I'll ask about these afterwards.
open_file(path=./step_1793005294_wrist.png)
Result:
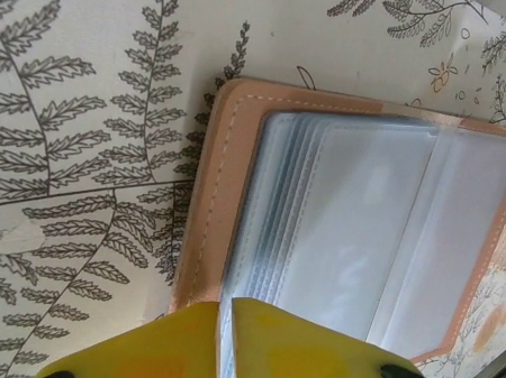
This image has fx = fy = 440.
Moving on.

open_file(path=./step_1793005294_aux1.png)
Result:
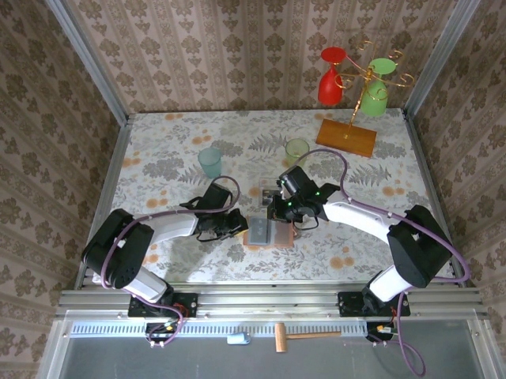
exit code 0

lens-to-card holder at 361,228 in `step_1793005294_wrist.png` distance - 4.7 inches.
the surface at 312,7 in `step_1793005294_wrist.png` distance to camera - 3.8 inches.
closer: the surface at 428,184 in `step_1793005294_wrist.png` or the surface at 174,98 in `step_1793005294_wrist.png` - The surface at 174,98 in `step_1793005294_wrist.png`.
